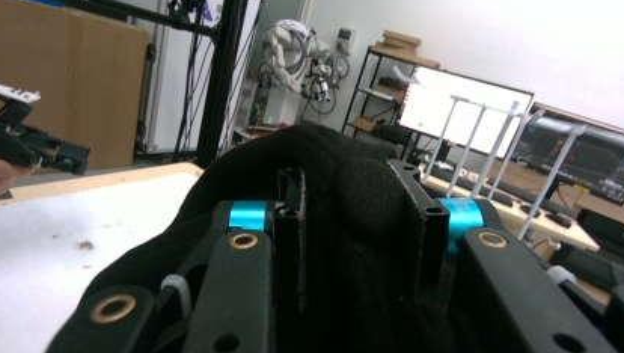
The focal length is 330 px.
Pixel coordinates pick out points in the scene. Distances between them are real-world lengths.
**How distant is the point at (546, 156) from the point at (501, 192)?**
about 0.32 m

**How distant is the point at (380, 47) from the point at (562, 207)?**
about 2.26 m

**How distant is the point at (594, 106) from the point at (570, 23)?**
about 0.71 m

